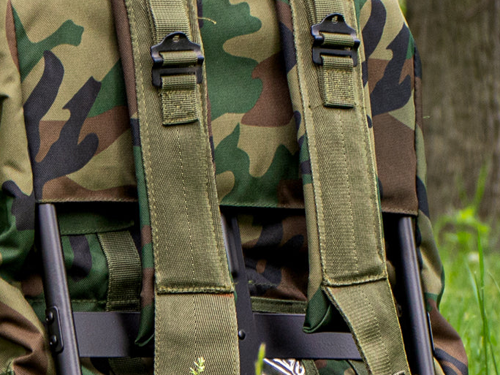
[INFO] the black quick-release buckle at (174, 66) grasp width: 4 centimeters.
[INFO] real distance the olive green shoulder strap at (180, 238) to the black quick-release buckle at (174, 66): 14 centimeters.
